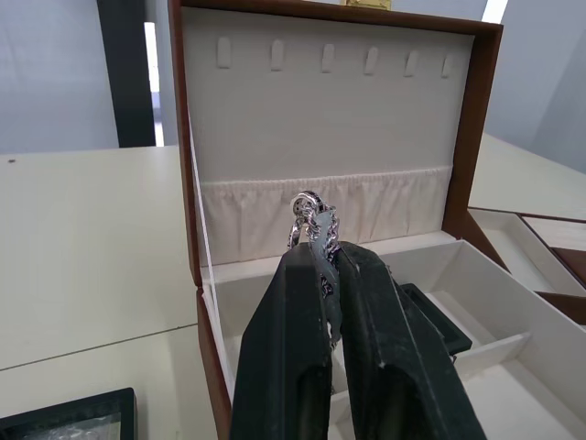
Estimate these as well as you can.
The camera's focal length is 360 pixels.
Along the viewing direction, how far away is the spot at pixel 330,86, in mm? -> 247mm
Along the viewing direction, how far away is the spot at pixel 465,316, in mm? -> 293mm
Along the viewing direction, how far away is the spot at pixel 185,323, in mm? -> 272mm
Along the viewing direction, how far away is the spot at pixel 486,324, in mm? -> 280mm
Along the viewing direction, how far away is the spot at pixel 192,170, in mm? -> 221mm
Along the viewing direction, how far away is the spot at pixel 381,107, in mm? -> 266mm
